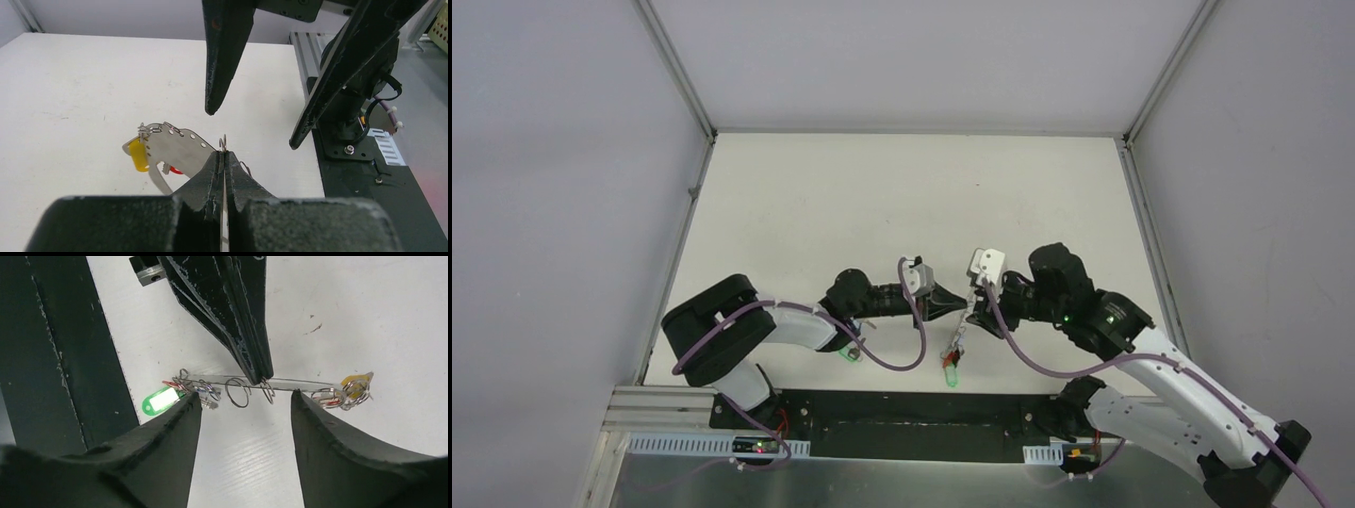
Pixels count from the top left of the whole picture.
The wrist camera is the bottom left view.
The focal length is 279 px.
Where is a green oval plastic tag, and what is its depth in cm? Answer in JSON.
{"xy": [161, 399], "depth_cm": 31.4}
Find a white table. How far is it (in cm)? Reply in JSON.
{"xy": [394, 304], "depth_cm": 35.1}
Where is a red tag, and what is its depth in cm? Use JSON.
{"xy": [325, 398], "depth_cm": 32.8}
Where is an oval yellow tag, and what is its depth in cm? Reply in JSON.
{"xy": [356, 384], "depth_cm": 33.3}
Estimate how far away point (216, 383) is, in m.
0.319
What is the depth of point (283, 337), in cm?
33.4
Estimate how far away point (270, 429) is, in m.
0.320
